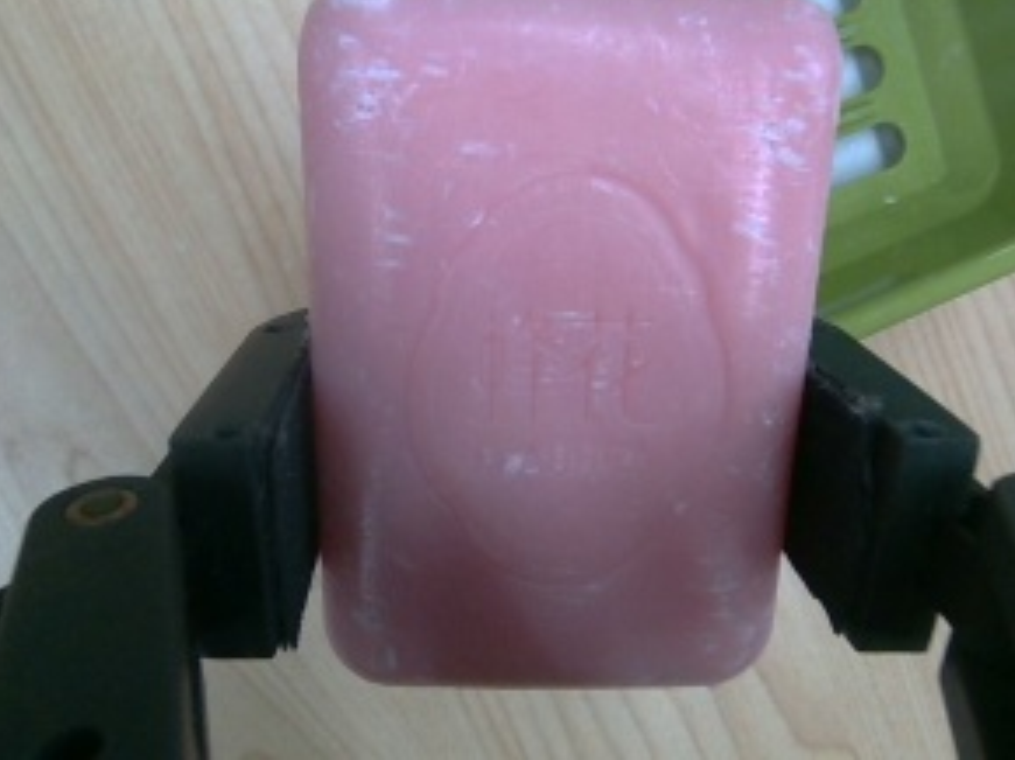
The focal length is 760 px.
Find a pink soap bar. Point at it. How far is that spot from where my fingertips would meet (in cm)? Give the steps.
Where the fingertips would meet: at (555, 383), depth ≈ 11.2 cm
Pink soap bar: at (565, 131), depth ≈ 6.3 cm
Forward = object depth - fingertip depth = 6.3 - 11.2 = -4.9 cm
Right of the fingertips ≈ -0.3 cm
Down from the fingertips ≈ -2.4 cm
Total distance = √(forward² + right² + down²) = √((-4.9)² + (-0.3)² + (-2.4)²) = 5.5 cm
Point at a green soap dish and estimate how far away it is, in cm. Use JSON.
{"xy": [964, 22], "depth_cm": 15.8}
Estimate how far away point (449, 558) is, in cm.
7.3
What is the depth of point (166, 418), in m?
0.153
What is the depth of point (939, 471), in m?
0.065
